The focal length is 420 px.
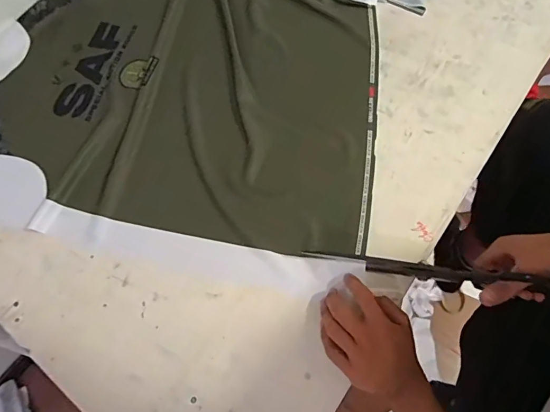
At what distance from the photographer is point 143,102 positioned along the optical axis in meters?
0.67

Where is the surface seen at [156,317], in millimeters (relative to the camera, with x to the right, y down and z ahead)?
(-146, 138, 555)

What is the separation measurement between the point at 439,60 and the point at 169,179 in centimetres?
46.4

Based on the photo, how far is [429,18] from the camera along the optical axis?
0.68 m

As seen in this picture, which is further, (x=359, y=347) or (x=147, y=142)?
(x=147, y=142)

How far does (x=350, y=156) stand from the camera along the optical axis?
0.60 m

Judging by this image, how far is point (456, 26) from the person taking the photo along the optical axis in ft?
2.19

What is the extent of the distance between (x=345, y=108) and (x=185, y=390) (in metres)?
0.44

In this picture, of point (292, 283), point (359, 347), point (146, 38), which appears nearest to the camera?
point (359, 347)

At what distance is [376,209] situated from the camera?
0.56m

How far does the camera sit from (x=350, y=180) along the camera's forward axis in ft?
1.92

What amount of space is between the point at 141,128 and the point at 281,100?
22.0cm

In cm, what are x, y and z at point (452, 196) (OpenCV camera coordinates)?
(24.6, -1.4, 55.6)

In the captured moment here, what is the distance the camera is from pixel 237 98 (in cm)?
64.8

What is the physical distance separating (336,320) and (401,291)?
0.332 feet

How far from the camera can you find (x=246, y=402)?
0.50m

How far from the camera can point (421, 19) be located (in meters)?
0.68

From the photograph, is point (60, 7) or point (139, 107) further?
point (60, 7)

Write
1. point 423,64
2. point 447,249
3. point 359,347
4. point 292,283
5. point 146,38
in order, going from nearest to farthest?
1. point 359,347
2. point 292,283
3. point 423,64
4. point 146,38
5. point 447,249

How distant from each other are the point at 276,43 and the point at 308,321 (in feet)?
1.46

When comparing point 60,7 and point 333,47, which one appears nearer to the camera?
point 333,47

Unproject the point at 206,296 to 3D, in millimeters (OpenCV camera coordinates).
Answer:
(-85, 115, 558)

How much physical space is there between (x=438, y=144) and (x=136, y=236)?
44.7 centimetres
